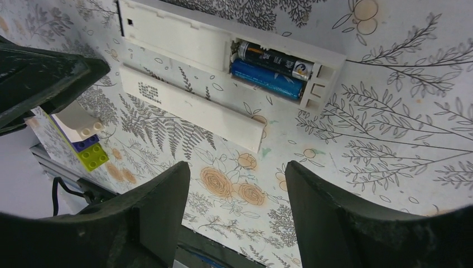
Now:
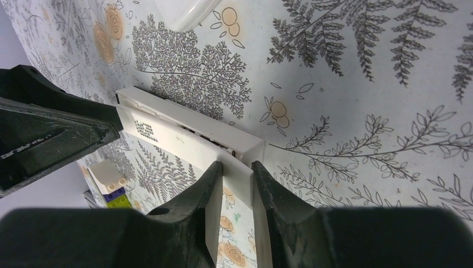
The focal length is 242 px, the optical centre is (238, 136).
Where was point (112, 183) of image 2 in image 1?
[86, 128]
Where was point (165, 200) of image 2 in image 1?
[160, 143]
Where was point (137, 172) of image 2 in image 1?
[120, 113]
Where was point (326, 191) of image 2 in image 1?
[401, 109]
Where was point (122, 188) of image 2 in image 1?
[95, 136]
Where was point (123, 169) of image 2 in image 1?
[98, 111]
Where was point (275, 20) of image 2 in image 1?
out of view
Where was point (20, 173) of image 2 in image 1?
out of view
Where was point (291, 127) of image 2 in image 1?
[378, 33]
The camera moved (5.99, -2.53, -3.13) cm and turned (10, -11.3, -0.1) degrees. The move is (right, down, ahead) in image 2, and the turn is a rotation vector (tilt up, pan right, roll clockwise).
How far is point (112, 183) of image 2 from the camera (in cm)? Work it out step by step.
Match in image 1: (86, 128)
Lens distortion: small
Without the rotation = (86, 128) rotated by (-10, 11.3, 0.1) degrees = (145, 169)
Disparity in x = 145 - 112 = 33 px
Pixels from centre = 145 - 238 = -93 px
Depth = (focal length × move right - pixels from centre × move ahead) / disparity = (242 × 5.99 - (-93) × (-3.13)) / 33 = (1449.58 - 291.09) / 33 = 1158.49 / 33 = 35.1 cm
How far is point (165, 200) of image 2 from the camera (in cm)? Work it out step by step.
Match in image 1: (160, 143)
Lens distortion: small
Without the rotation = (160, 143) rotated by (-10, 11.3, 0.1) degrees = (209, 185)
Disparity in x = 209 - 165 = 44 px
Pixels from centre = 209 - 238 = -29 px
Depth = (focal length × move right - pixels from centre × move ahead) / disparity = (242 × 5.99 - (-29) × (-3.13)) / 44 = (1449.58 - 90.77) / 44 = 1358.81 / 44 = 30.9 cm
